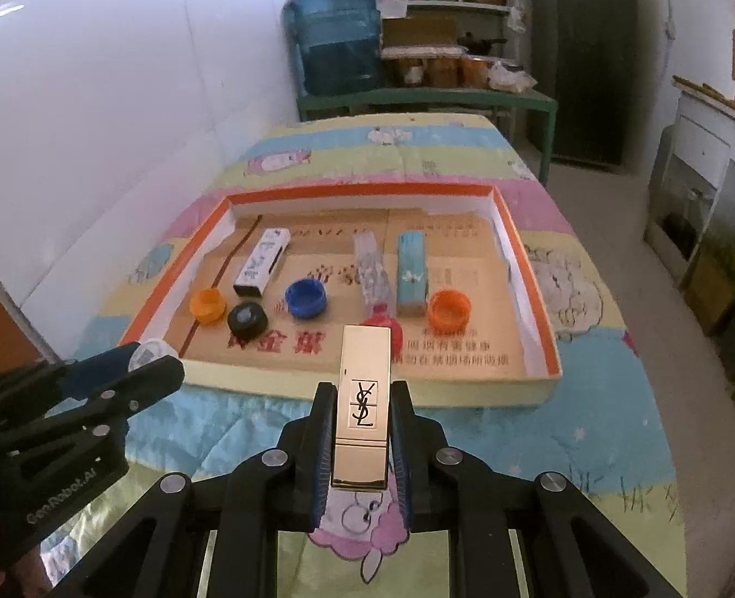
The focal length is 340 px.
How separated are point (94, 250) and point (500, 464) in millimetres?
416

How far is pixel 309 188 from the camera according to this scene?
13.47 inches

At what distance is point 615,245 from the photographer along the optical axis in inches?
43.70

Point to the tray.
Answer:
(535, 373)

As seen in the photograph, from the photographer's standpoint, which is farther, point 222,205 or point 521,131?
point 521,131

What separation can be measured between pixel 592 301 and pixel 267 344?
10.20 inches

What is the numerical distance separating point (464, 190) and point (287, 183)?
0.787 feet

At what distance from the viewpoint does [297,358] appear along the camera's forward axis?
22.2 centimetres

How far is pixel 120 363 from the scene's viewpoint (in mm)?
144

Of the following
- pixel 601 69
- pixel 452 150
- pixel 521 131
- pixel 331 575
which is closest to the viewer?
pixel 331 575

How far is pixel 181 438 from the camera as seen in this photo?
18.2cm

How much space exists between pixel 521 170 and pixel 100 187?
21.37 inches

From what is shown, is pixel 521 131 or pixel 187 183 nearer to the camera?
pixel 187 183

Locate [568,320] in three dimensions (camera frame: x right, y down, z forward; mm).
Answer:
(153, 15, 225)

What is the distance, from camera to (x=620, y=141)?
1517 millimetres

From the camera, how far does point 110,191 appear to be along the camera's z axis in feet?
0.961

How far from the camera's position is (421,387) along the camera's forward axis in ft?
0.572

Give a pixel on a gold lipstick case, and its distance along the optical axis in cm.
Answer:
(363,406), 10.6 cm

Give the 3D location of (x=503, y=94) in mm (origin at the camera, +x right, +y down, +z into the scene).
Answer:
(405, -609, 814)
